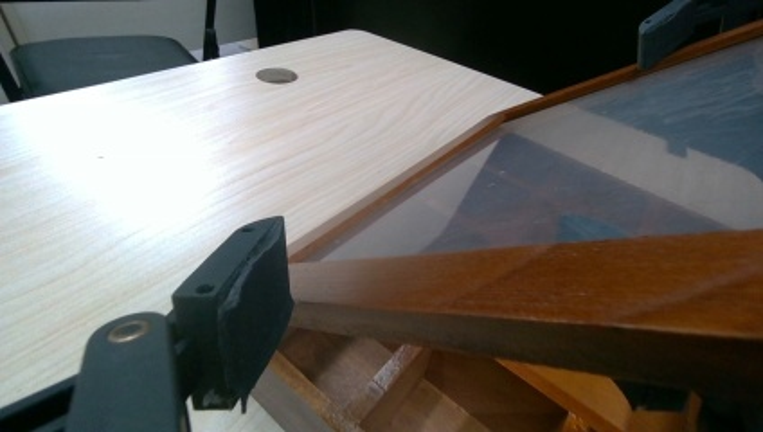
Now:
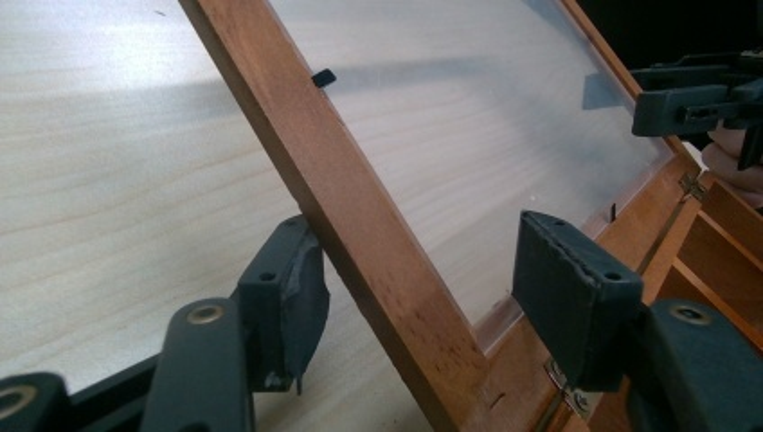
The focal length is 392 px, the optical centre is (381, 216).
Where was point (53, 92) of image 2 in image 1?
[38, 222]
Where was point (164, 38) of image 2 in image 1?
[103, 171]
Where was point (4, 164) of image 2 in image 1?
[15, 265]
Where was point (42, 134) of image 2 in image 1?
[33, 245]
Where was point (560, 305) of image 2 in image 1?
on the gripper
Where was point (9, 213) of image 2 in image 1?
[20, 287]
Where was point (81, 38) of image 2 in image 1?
[52, 188]
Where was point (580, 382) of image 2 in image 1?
on the gripper
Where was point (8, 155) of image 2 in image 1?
[16, 260]
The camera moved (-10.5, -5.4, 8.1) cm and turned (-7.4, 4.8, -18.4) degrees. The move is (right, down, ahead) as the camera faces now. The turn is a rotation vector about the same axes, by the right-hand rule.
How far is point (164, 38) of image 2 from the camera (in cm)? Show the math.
Same point in image 1: (103, 171)
Lens distortion: small
Corrected for the turn = (103, 171) rotated by (7.4, -4.8, 18.4) degrees = (79, 13)
Parallax in x = 79 − 164 = -85 px
Pixels from centre = 79 − 381 = -302 px
Depth = (focal length × move right − pixels from centre × move ahead) ÷ parallax = (392 × (-10.5) − (-302) × 8.1) ÷ (-85) = (-4116 − (-2446.2)) ÷ (-85) = -1669.8 ÷ (-85) = 19.6 cm
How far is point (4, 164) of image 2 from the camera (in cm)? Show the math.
Same point in image 1: (15, 265)
Lens distortion: small
Corrected for the turn = (15, 265) rotated by (7.4, -4.8, 18.4) degrees = (-45, 82)
Parallax in y = 82 − 164 = -82 px
Pixels from centre = 82 − 216 = -134 px
Depth = (focal length × move down − pixels from centre × move ahead) ÷ parallax = (392 × (-5.4) − (-134) × 8.1) ÷ (-82) = (-2116.8 − (-1085.4)) ÷ (-82) = -1031.4 ÷ (-82) = 12.6 cm
